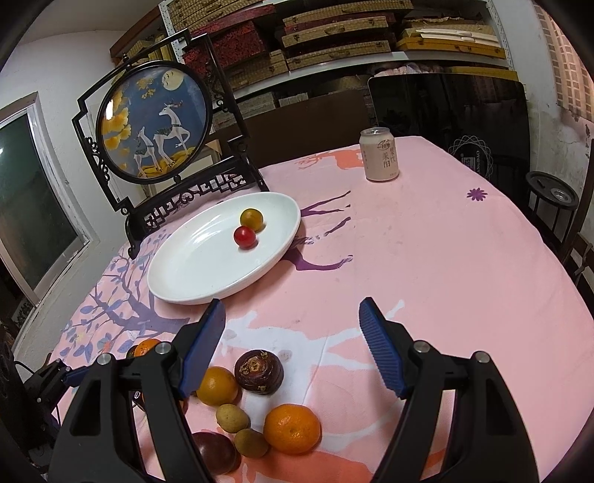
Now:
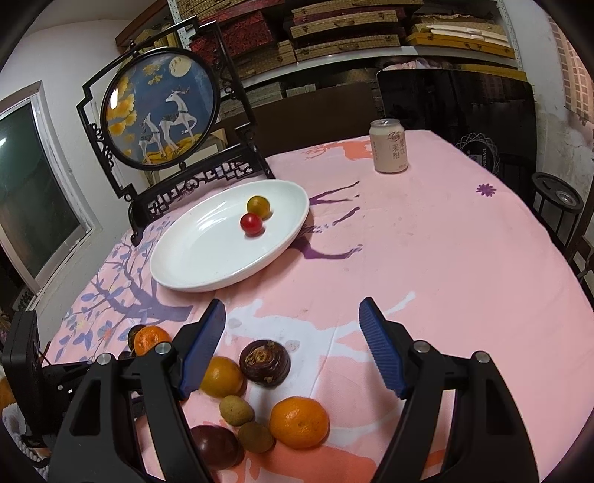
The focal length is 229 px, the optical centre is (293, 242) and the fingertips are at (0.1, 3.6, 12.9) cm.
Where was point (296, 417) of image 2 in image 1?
[288, 423]
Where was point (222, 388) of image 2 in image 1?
[218, 397]
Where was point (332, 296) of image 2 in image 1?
[324, 306]
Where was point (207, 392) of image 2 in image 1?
[204, 401]
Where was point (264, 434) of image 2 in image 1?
[259, 440]
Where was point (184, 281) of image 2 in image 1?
[180, 294]
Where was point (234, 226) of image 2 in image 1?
[227, 239]
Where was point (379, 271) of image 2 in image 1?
[371, 280]
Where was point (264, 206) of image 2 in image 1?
[257, 218]
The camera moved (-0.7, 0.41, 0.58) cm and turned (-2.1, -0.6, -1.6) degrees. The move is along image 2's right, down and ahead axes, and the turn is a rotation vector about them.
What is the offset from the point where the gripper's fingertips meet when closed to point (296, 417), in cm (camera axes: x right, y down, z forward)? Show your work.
Match in image 1: (288, 423)
Lens distortion: too large to triangulate
Depth ~ 11.0 cm
Right of the camera ~ 0.2 cm
Down from the camera ~ 10.7 cm
From the fingertips = (right, down, depth) - fingertips = (0.2, 10.7, 11.0) - (0.1, 3.6, 12.9) = (0.1, 7.1, -1.9) cm
Between the fingers? no
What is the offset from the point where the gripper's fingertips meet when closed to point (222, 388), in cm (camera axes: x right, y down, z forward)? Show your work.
Match in image 1: (218, 397)
Lens distortion: too large to triangulate
Depth ~ 14.1 cm
Right of the camera ~ -5.4 cm
Down from the camera ~ 11.0 cm
From the fingertips = (right, down, depth) - fingertips = (-5.4, 11.0, 14.1) - (0.1, 3.6, 12.9) = (-5.5, 7.4, 1.2) cm
Between the fingers? no
